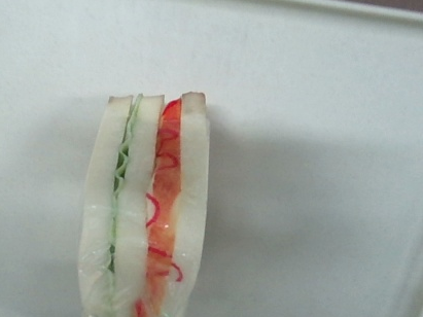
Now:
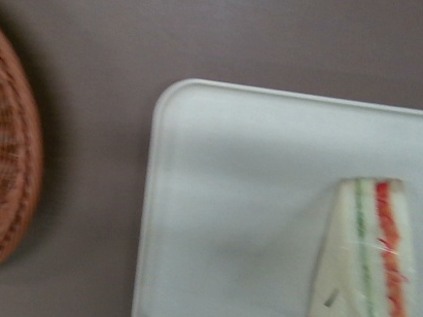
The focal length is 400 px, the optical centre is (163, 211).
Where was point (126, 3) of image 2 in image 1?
out of view
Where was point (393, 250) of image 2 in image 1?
[165, 209]
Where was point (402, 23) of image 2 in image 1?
out of view
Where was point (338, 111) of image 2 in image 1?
out of view
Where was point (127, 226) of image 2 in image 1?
out of view
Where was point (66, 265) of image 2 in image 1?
out of view
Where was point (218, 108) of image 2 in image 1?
out of view
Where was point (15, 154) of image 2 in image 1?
out of view
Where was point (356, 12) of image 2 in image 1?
out of view
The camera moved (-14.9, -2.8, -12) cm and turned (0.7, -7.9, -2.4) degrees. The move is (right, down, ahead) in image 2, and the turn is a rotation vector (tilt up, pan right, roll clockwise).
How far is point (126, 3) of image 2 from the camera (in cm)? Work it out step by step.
In image 1: out of view, so can't triangulate
Depth by eye ≈ 31.8 cm
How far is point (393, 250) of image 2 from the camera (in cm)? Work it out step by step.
In image 1: (165, 209)
Lens distortion: small
Without the rotation = (165, 209) rotated by (-0.7, 7.9, 2.4) degrees = (221, 215)
Parallax in x = 221 − 393 = -172 px
Pixels from centre = 221 − 163 = 58 px
Depth = (focal length × move right − pixels from centre × move ahead) / parallax = (400 × (-14.9) − 58 × (-12)) / (-172) = (-5960 − (-696)) / (-172) = -5264 / (-172) = 30.6 cm
